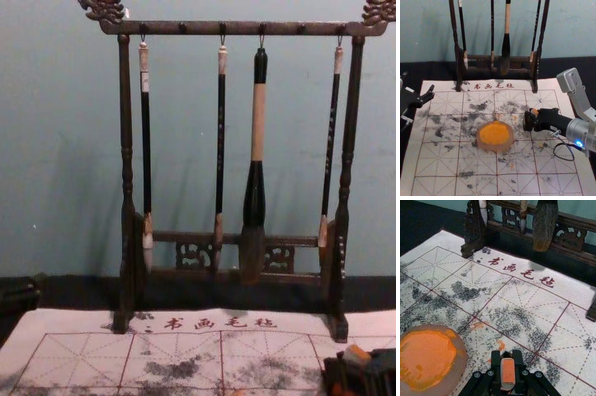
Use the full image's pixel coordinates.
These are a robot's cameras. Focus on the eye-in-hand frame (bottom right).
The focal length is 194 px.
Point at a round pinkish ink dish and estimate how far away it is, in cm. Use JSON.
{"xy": [452, 376], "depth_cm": 20.7}
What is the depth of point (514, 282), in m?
0.318
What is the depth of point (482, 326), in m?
0.267
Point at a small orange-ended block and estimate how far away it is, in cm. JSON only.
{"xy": [508, 371], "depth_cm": 13.8}
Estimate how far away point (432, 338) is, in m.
0.235
